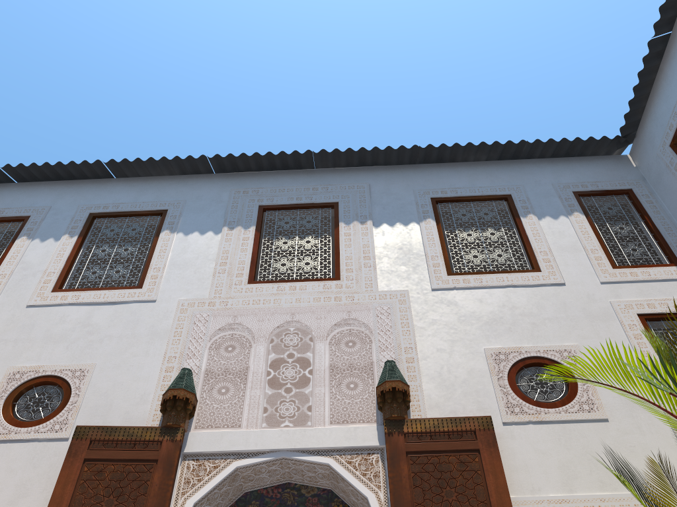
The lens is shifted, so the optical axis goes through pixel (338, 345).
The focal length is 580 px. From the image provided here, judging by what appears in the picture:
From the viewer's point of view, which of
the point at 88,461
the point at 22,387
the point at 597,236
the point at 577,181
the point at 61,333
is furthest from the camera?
the point at 577,181

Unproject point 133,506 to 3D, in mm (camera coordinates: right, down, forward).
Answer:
(-999, 785, 2817)

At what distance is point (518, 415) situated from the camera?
3.17 metres

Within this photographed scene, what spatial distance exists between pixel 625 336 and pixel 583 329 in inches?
9.7

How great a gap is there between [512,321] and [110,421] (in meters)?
2.50

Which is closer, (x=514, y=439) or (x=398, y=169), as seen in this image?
(x=514, y=439)

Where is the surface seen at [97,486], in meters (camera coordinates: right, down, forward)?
(-1.20, 0.71, 2.88)

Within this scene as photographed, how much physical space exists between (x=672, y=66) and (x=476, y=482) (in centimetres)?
357

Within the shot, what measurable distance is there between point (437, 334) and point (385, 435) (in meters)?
0.87

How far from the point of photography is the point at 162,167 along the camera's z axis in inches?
198

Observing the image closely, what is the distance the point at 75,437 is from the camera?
3061 millimetres

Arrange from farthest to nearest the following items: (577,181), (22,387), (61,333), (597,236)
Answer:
1. (577,181)
2. (597,236)
3. (61,333)
4. (22,387)

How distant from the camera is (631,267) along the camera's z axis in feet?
13.1

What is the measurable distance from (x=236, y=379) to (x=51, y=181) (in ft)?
9.93

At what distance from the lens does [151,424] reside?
3237 mm

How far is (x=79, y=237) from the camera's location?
450cm

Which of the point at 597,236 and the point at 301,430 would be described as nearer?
the point at 301,430

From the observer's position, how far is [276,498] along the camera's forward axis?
3186mm

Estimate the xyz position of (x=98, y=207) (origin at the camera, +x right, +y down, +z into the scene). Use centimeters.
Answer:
(-198, -113, 476)

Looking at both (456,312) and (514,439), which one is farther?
(456,312)

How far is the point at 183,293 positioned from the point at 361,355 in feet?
4.49

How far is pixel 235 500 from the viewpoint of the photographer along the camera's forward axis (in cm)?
317

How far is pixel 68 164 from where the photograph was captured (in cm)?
495
